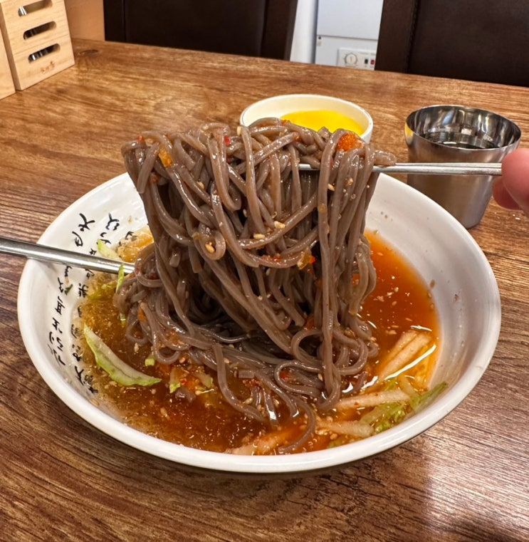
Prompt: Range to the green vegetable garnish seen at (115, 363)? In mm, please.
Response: The distance from the camera to the green vegetable garnish seen at (115, 363) is 381 mm.

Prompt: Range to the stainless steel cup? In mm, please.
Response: The distance from the camera to the stainless steel cup is 502 mm.

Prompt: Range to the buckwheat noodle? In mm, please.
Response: The distance from the camera to the buckwheat noodle is 350 mm.

